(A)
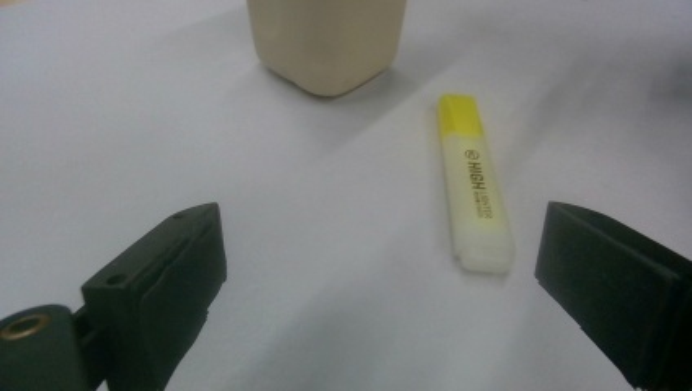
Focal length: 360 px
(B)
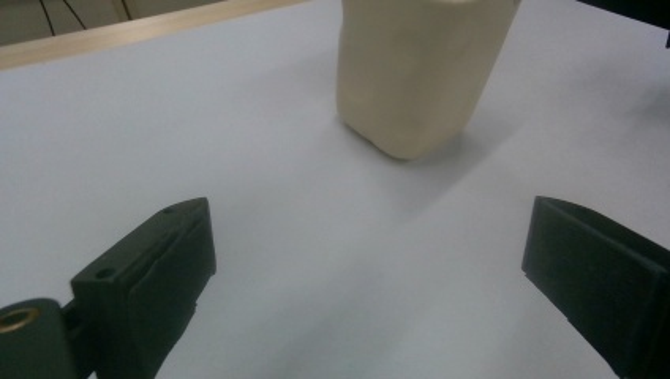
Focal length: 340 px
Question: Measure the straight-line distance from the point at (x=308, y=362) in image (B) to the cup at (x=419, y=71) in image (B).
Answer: ~15.0 centimeters.

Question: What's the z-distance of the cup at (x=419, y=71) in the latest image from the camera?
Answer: ~17.8 centimeters.

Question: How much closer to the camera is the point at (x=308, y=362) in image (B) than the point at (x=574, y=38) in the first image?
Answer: 16.3 centimeters.

